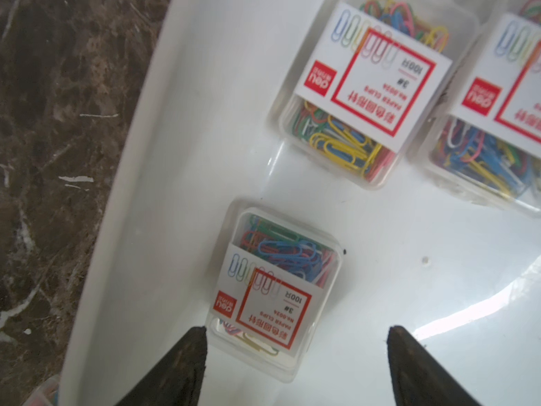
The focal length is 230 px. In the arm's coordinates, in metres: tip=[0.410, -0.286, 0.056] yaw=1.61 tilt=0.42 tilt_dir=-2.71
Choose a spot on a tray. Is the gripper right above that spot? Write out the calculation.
Tray: at (139, 234)
Going straight down, the gripper lands at: (301, 322)
Error right in the image ~ -0.107 m
Error up in the image ~ 0.030 m
Image right, in the arm's axes = (cos(yaw), sin(yaw)) = (cos(1.61), sin(1.61)) = (-0.039, 0.999)
Image up, in the arm's axes = (-sin(yaw), cos(yaw)) = (-0.999, -0.039)
Move = error right * image right + error up * image up = -0.107 * (-0.039, 0.999) + 0.030 * (-0.999, -0.039) = (-0.026, -0.108) m
Goal = tip + move = (0.410, -0.286) + (-0.026, -0.108) = (0.384, -0.394) m
Length of the move = sqrt((-0.026)**2 + (-0.108)**2) = 0.111 m
Lined up (within 0.02 m)? 0.111 >= 0.02, so no
